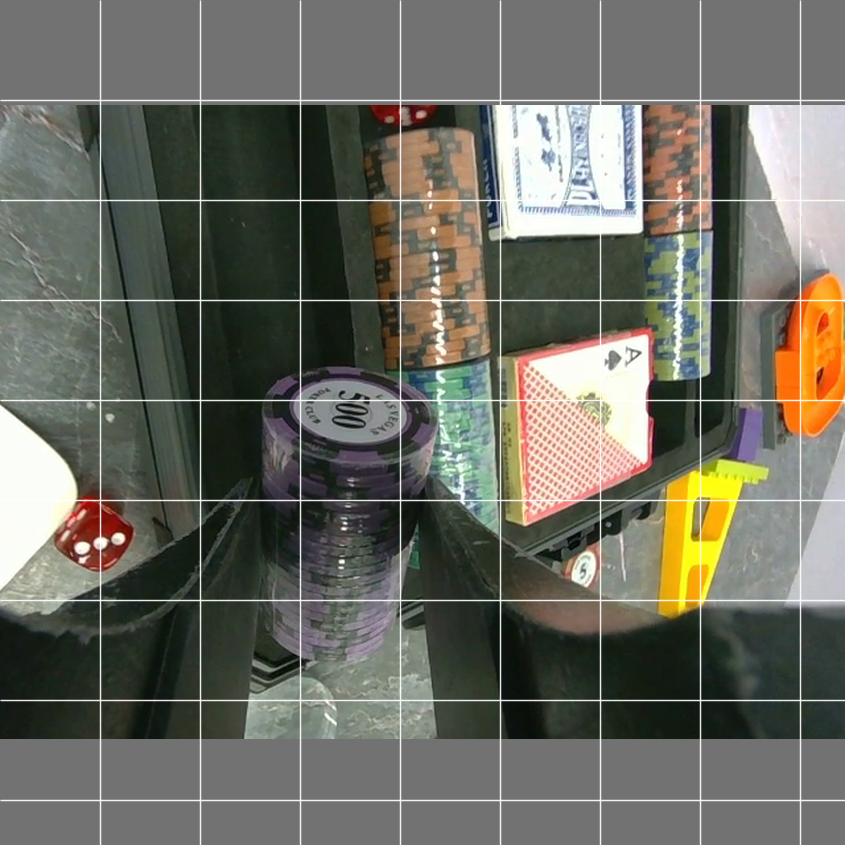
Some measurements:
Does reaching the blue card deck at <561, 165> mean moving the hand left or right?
right
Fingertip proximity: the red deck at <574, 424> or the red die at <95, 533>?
the red die
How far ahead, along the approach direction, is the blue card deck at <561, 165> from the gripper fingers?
12.6cm
